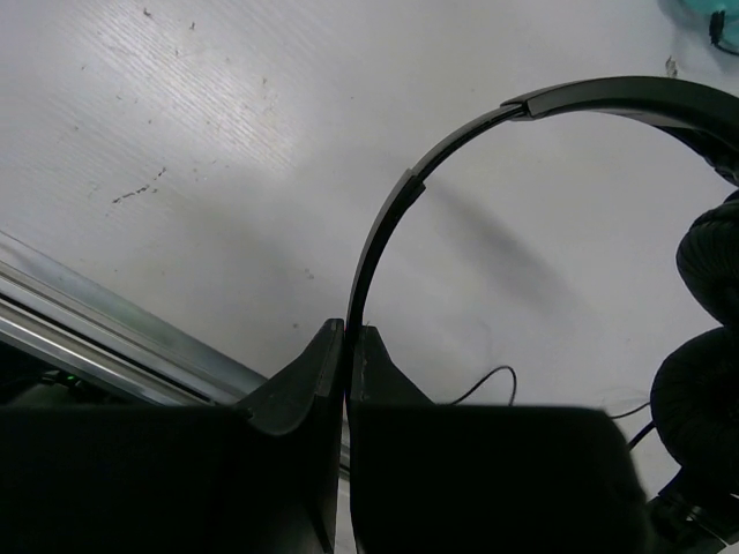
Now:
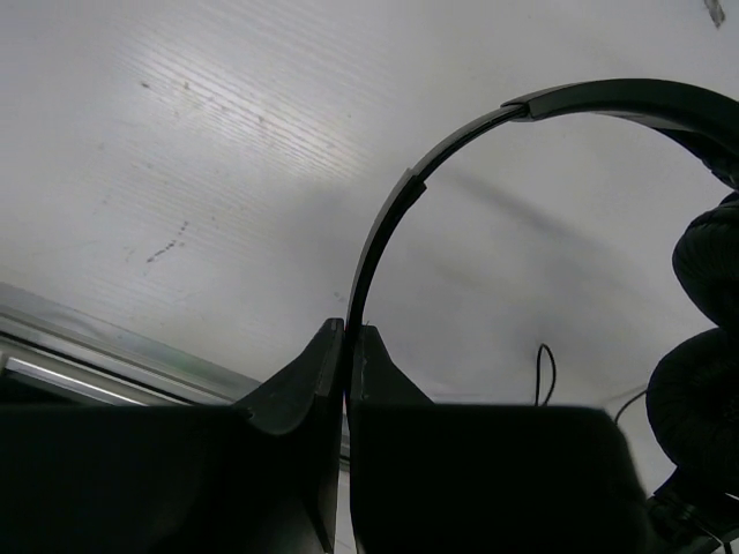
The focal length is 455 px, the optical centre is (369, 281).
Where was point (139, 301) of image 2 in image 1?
[94, 242]
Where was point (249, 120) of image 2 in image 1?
[252, 78]
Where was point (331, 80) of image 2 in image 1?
[341, 58]
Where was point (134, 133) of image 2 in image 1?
[125, 61]
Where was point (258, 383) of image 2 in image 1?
[208, 349]
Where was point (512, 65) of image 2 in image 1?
[506, 86]
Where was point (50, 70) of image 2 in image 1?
out of view
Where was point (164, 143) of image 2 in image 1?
[156, 80]
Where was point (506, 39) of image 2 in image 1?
[506, 62]
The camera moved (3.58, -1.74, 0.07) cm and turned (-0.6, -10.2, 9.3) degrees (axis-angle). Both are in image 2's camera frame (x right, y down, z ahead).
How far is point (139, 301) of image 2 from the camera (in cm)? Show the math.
Same point in image 1: (94, 242)
Lens distortion: small
With the camera's turn undone = (94, 242) rotated by (0.6, 10.2, -9.3) degrees = (192, 276)
Parallax in x = 192 - 139 = 53 px
Pixels from centre = 192 - 369 = -177 px
Depth = (focal length * move right - pixels from centre * move ahead) / parallax = (455 * 3.58 - (-177) * 0.07) / 53 = (1628.9 - (-12.39)) / 53 = 1641.29 / 53 = 31.0 cm
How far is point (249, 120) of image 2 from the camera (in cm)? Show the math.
Same point in image 1: (252, 78)
Lens distortion: small
With the camera's turn undone = (252, 78) rotated by (0.6, 10.2, -9.3) degrees = (304, 94)
Parallax in x = 304 - 249 = 55 px
Pixels from centre = 304 - 369 = -65 px
Depth = (focal length * move right - pixels from centre * move ahead) / parallax = (455 * 3.58 - (-65) * 0.07) / 55 = (1628.9 - (-4.55)) / 55 = 1633.45 / 55 = 29.7 cm
